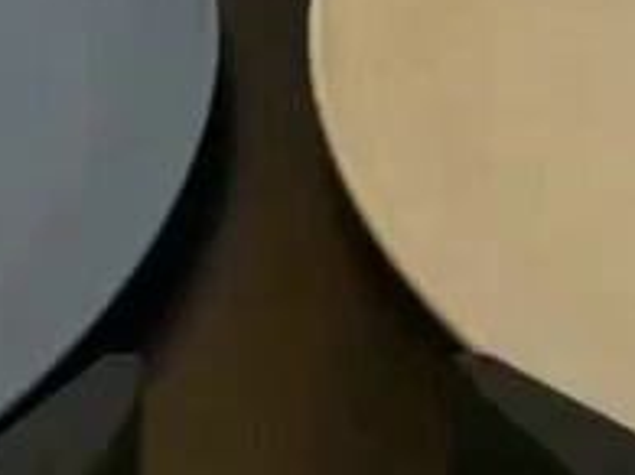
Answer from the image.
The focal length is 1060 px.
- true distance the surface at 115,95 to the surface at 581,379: 13 cm
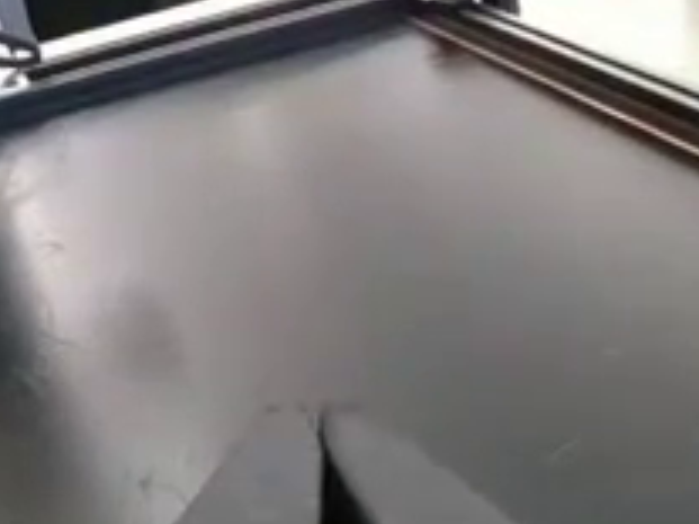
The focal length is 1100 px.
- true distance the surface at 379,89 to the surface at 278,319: 26 cm
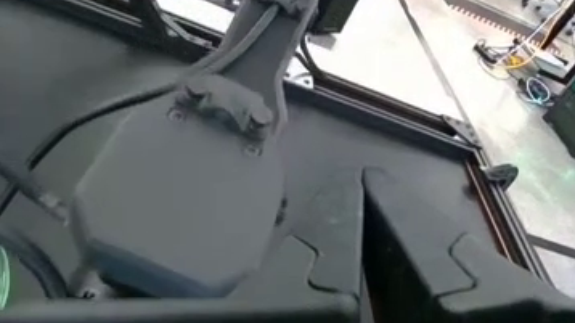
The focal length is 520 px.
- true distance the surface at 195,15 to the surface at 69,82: 26 cm
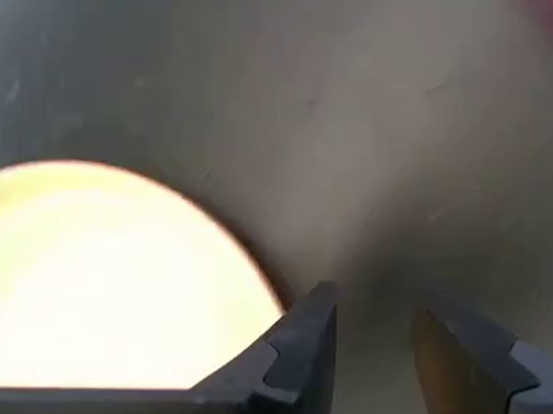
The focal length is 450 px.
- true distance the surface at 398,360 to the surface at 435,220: 6 cm
